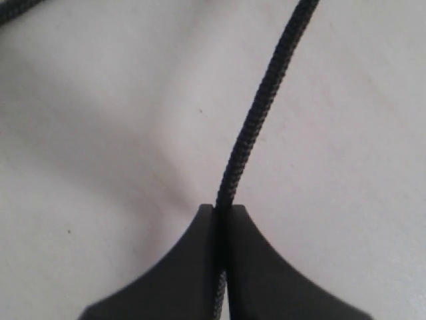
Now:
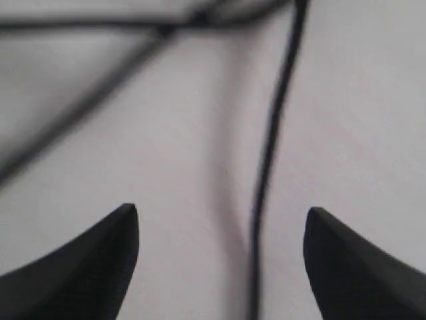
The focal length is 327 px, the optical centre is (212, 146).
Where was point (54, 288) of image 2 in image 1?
on the gripper
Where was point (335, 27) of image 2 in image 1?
out of view
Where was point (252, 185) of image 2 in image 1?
[227, 141]
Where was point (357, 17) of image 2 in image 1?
out of view
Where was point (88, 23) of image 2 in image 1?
out of view
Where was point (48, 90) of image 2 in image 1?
out of view
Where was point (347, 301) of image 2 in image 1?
on the gripper
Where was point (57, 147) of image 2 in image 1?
out of view
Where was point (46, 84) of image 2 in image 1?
out of view
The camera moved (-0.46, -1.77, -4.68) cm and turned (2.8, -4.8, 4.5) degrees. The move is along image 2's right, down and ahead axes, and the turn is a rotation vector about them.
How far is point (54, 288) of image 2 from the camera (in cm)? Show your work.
Same point in image 1: it moves with the camera, so can't triangulate
Depth by eye ≈ 6.4 cm
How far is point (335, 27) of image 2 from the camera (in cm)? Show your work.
Same point in image 1: out of view, so can't triangulate
Depth by eye ≈ 17.3 cm
